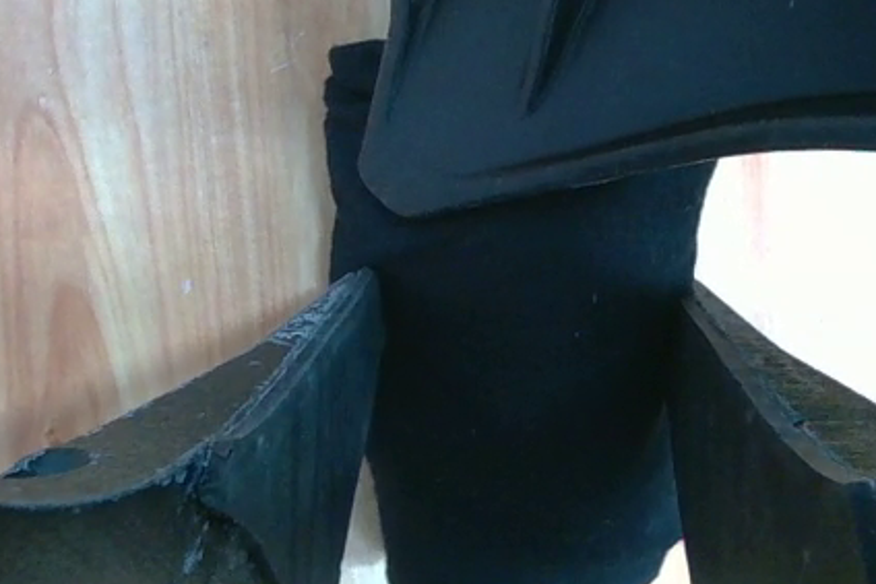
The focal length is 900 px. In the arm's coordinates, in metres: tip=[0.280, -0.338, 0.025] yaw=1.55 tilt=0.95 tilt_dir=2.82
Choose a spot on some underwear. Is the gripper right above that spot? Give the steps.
Underwear: at (521, 409)
Going straight down, the gripper lands at: (516, 294)
Offset right in the picture ≈ -0.005 m
Offset up in the picture ≈ -0.016 m
Picture right, in the arm's axes = (cos(yaw), sin(yaw)) = (cos(1.55), sin(1.55)) = (0.021, 1.000)
Picture up, in the arm's axes = (-sin(yaw), cos(yaw)) = (-1.000, 0.021)
Move = offset right * picture right + offset up * picture up = -0.005 * (0.021, 1.000) + (-0.016) * (-1.000, 0.021) = (0.016, -0.005) m
New position = tip + move = (0.280, -0.338) + (0.016, -0.005) = (0.296, -0.343) m
Distance to move = sqrt(0.016^2 + (-0.005)^2) = 0.017 m
Lined up (within 0.02 m)? 0.017 < 0.02, so yes
